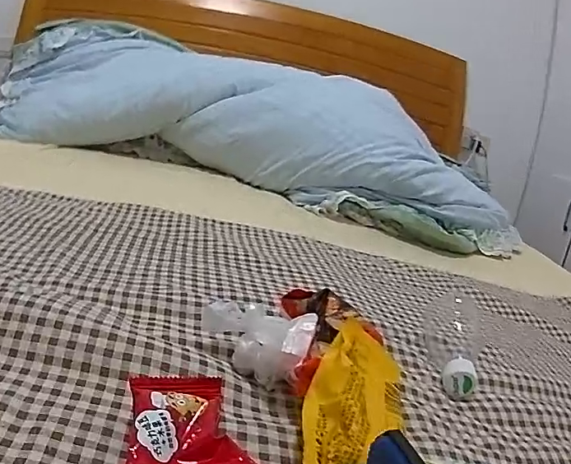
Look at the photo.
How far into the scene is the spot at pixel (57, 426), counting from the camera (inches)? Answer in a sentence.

In this image, the depth of the spot at pixel (57, 426) is roughly 9.2in.

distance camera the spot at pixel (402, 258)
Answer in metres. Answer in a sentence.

The spot at pixel (402, 258) has a depth from the camera of 0.854m.

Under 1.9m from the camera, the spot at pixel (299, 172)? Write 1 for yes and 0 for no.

1

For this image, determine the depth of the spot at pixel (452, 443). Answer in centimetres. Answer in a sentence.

The estimated depth of the spot at pixel (452, 443) from the camera is 32.3cm.

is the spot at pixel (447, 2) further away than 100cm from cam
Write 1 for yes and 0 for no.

1

